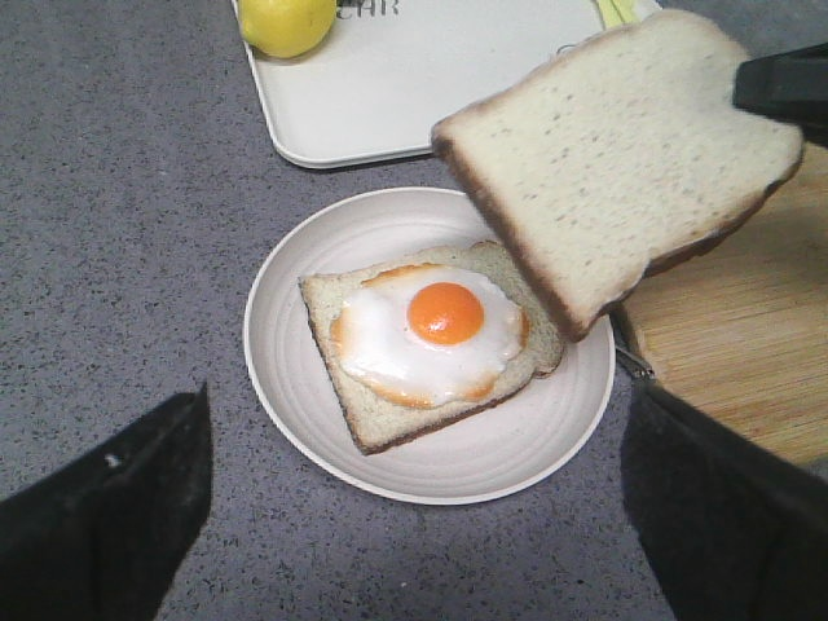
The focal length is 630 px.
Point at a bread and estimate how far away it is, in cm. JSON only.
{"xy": [621, 155], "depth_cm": 26.6}
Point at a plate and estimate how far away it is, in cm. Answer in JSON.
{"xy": [518, 453], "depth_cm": 32.0}
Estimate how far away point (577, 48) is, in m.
0.28
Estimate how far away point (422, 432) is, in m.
0.32
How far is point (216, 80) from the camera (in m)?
0.48
